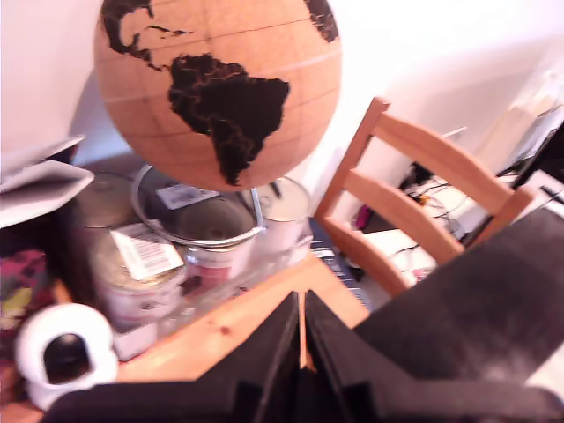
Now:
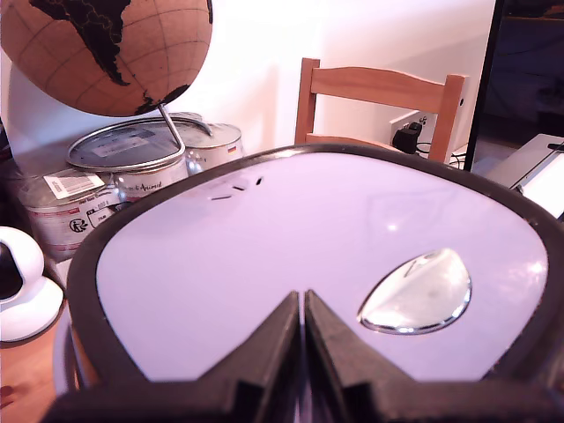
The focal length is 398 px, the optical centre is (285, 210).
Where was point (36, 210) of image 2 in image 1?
[109, 287]
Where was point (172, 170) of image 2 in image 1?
[243, 248]
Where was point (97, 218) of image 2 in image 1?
[168, 296]
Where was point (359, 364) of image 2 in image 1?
on the gripper
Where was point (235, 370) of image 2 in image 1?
on the gripper
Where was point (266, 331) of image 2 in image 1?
on the gripper
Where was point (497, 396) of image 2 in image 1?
on the gripper
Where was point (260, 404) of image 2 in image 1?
on the gripper
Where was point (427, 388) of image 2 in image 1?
on the gripper
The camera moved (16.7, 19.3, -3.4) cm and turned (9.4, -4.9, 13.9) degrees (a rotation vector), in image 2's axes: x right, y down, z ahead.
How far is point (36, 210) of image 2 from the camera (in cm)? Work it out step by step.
Match in image 1: (109, 287)
Lens distortion: small
Without the rotation = (109, 287) rotated by (-9.4, 4.9, -13.9) degrees = (172, 391)
Parallax in y = 391 - 210 = 181 px
Pixels from centre = 391 - 210 = 181 px
Depth = (focal length * move down - pixels from centre * move ahead) / parallax = (398 * 19.3 - 181 * (-3.4)) / 181 = (7681.4 - (-615.4)) / 181 = 8296.8 / 181 = 45.8 cm
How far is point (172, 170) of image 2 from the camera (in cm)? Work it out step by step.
Match in image 1: (243, 248)
Lens distortion: small
Without the rotation = (243, 248) rotated by (-9.4, 4.9, -13.9) degrees = (295, 320)
Parallax in y = 320 - 170 = 150 px
Pixels from centre = 320 - 210 = 110 px
Depth = (focal length * move down - pixels from centre * move ahead) / parallax = (398 * 19.3 - 110 * (-3.4)) / 150 = (7681.4 - (-374)) / 150 = 8055.4 / 150 = 53.7 cm
